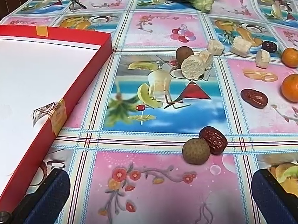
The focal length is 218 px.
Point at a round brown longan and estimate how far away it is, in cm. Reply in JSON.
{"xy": [195, 151], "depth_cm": 16.6}
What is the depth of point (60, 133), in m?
0.189
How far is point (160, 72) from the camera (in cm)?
25.6
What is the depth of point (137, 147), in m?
0.184
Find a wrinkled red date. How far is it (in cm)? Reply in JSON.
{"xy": [214, 139], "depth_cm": 17.5}
